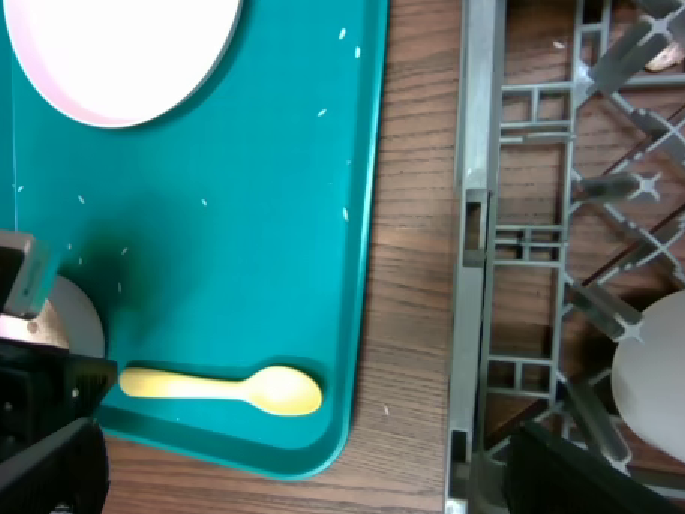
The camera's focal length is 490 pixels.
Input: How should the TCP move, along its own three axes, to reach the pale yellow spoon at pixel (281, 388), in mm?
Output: Left 16 mm / down 130 mm / forward 181 mm
